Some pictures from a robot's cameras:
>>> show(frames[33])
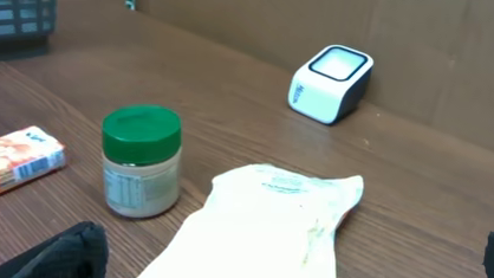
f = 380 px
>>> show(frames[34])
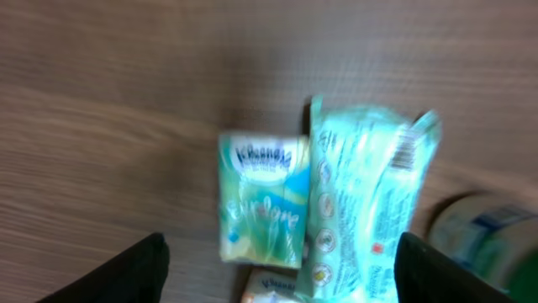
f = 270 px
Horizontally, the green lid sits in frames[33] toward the left.
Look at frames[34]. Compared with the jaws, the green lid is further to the right in the image.
